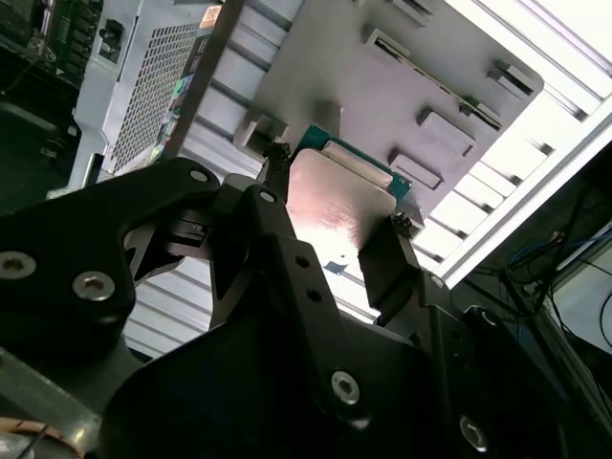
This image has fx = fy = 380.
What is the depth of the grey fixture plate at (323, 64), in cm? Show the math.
Real span ≈ 21.6 cm
Edges: (289, 32), (494, 140)
Apparent span = √((494 − 289)² + (140 − 32)²) = 232 px
Distance from the camera = focal length × real span / apparent span = 380 × 21.6 / 232 = 35.4 cm
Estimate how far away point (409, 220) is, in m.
0.15
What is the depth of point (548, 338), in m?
1.06
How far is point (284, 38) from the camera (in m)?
0.33
